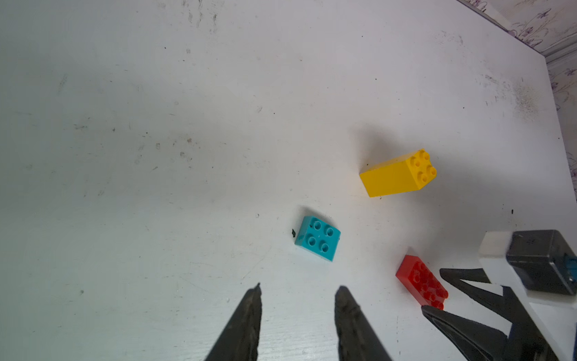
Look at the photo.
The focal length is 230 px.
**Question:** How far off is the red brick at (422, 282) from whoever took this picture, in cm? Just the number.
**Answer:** 28.5

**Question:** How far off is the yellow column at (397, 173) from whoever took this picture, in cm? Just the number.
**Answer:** 24.6

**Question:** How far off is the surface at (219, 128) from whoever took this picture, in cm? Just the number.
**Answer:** 24.7

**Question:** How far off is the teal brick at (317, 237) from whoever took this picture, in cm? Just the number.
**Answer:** 24.7

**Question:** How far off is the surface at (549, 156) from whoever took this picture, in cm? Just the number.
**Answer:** 49.3

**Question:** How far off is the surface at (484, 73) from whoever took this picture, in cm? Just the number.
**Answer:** 45.3

